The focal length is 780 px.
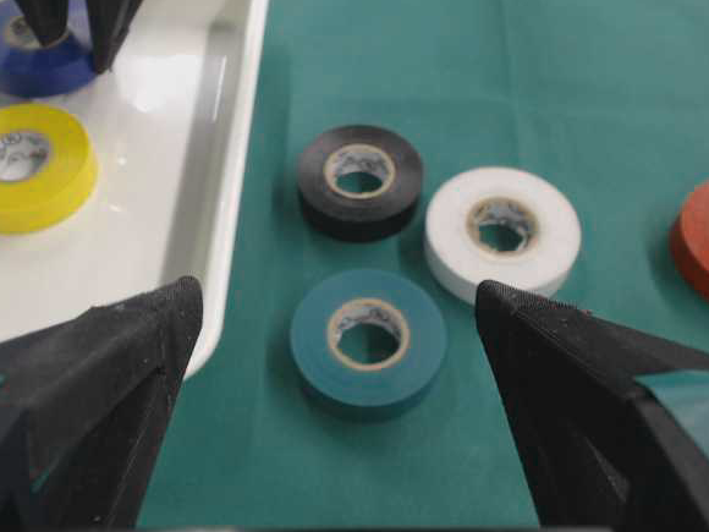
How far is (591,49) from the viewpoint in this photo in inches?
19.29

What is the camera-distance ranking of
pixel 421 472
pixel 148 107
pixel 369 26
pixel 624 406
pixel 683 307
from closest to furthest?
pixel 624 406 < pixel 421 472 < pixel 683 307 < pixel 148 107 < pixel 369 26

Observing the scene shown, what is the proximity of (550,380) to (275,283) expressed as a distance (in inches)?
10.87

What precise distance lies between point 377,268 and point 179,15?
223 millimetres

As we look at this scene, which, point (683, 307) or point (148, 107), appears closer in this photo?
point (683, 307)

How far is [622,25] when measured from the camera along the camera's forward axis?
19.83 inches

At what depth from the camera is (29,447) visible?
0.306ft

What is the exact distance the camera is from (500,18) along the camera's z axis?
504 millimetres

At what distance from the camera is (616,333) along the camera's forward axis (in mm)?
124

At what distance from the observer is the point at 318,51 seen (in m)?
0.483

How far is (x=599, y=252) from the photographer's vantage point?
1.326 feet

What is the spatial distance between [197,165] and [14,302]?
12.0 centimetres

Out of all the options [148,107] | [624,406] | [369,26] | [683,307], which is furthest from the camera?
[369,26]

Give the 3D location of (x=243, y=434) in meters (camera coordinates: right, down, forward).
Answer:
(-0.049, 0.075, 0.344)

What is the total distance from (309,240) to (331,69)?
12.8 cm

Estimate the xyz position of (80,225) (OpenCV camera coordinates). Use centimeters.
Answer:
(-14.4, -2.1, 40.3)

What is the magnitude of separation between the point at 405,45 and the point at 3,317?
28.4 centimetres

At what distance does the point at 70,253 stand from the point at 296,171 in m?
0.123

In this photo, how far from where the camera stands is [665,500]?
0.295ft

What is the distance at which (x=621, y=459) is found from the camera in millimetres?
97

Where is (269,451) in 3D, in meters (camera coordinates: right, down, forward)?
(-0.037, 0.081, 0.340)

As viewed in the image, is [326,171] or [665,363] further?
[326,171]

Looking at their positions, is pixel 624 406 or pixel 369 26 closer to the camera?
pixel 624 406
